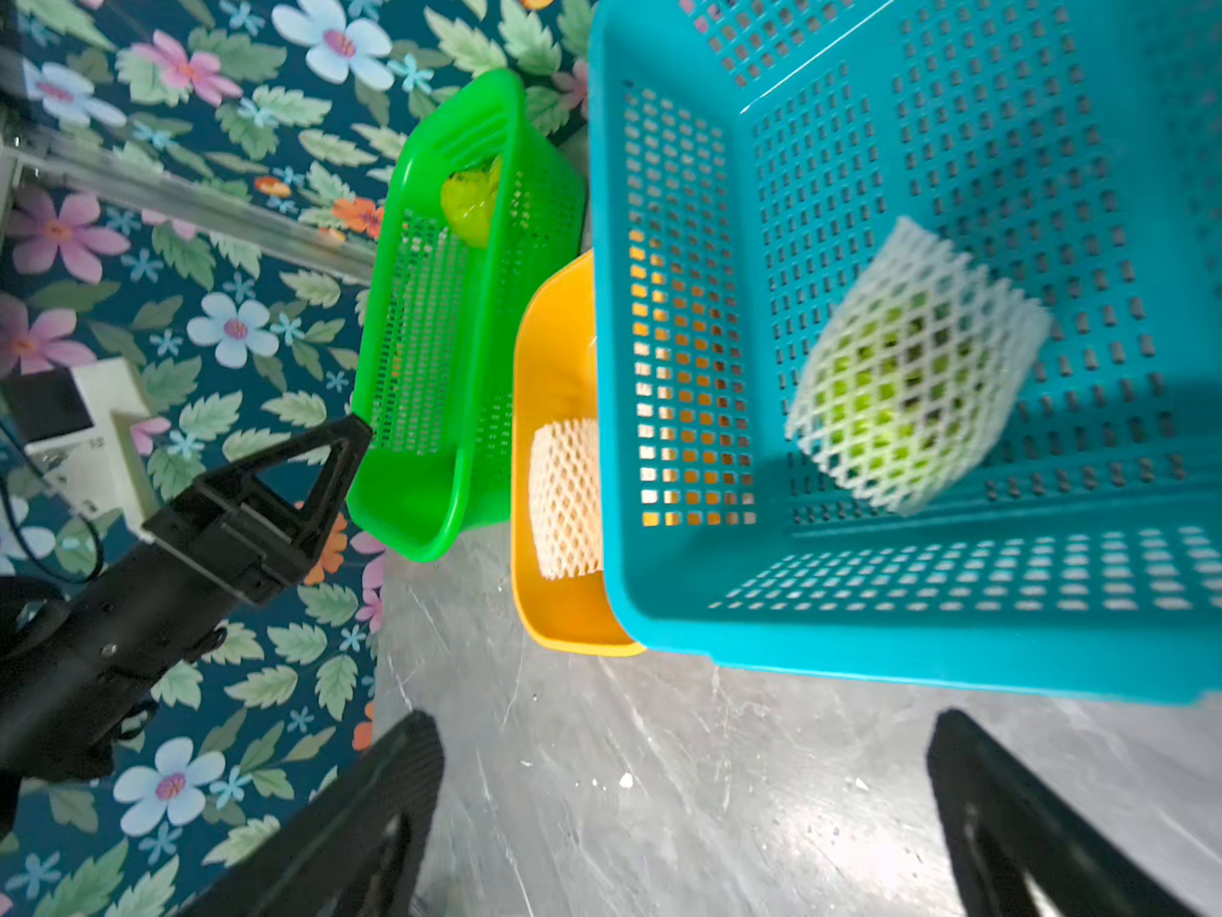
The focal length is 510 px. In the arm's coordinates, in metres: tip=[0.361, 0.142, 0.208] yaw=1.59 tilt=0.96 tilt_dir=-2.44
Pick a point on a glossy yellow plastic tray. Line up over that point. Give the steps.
Glossy yellow plastic tray: pixel (567, 616)
Where the gripper would land: (869, 674)
Error right in the image ≈ -0.239 m
Error up in the image ≈ 0.001 m
Image right, in the arm's axes = (cos(yaw), sin(yaw)) = (cos(1.59), sin(1.59)) = (-0.019, 1.000)
Image up, in the arm's axes = (-sin(yaw), cos(yaw)) = (-1.000, -0.019)
Move = error right × image right + error up × image up = -0.239 × (-0.019, 1.000) + 0.001 × (-1.000, -0.019) = (0.004, -0.239) m
New position = tip + move = (0.361, 0.142) + (0.004, -0.239) = (0.365, -0.097) m
Distance to move = √(0.004² + (-0.239)²) = 0.239 m
Lined up to begin with (within 0.02 m)? 0.239 ≥ 0.02, so no
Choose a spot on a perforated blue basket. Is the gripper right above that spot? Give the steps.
Perforated blue basket: pixel (1138, 147)
Where the gripper would land: (869, 674)
Error right in the image ≈ 0.089 m
Error up in the image ≈ 0.189 m
Image right, in the arm's axes = (cos(yaw), sin(yaw)) = (cos(1.59), sin(1.59)) = (-0.019, 1.000)
Image up, in the arm's axes = (-sin(yaw), cos(yaw)) = (-1.000, -0.019)
Move = error right × image right + error up × image up = 0.089 × (-0.019, 1.000) + 0.189 × (-1.000, -0.019) = (-0.191, 0.085) m
New position = tip + move = (0.361, 0.142) + (-0.191, 0.085) = (0.170, 0.227) m
Distance to move = √((-0.191)² + 0.085²) = 0.209 m
Lined up (within 0.02 m)? 0.209 ≥ 0.02, so no
